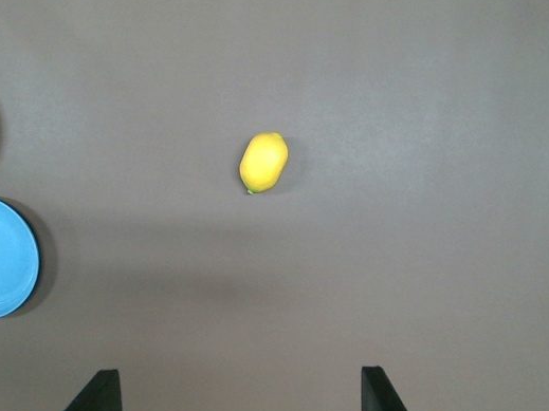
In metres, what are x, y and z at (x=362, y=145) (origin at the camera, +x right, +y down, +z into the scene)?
(0.128, -0.088, 0.604)

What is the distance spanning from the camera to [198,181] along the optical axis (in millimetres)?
618

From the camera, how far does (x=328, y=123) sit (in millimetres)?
604

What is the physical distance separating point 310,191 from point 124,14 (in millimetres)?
377

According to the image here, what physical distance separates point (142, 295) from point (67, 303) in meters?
0.125

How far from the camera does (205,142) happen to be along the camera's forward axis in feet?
2.011

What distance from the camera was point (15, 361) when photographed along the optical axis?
2.136 ft

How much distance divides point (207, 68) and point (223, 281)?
1.049 ft

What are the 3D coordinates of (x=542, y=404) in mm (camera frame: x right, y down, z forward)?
(414, 308, 619)

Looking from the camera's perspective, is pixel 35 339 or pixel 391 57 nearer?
pixel 391 57

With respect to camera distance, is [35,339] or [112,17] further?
[35,339]

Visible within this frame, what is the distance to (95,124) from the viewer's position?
61.8cm

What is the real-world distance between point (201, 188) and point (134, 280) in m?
0.180

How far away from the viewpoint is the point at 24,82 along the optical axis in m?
0.618

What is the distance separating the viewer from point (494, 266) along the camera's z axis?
608mm

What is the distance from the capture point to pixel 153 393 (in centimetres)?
64.5

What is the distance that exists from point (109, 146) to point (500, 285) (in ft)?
2.054

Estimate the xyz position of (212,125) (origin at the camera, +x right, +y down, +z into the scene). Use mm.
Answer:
(-93, -119, 611)

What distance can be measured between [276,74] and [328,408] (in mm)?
520

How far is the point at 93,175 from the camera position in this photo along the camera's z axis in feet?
2.046
